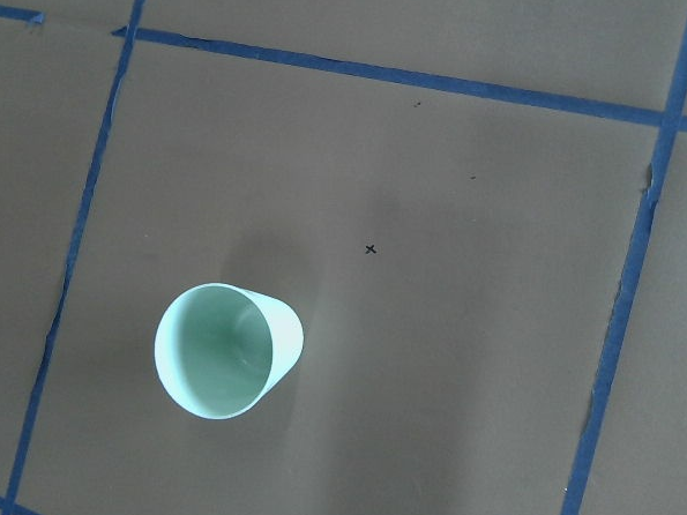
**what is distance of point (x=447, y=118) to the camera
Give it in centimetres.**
36.4 centimeters

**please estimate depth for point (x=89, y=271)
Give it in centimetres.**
42.5 centimeters

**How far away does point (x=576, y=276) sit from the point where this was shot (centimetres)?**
33.8 centimeters

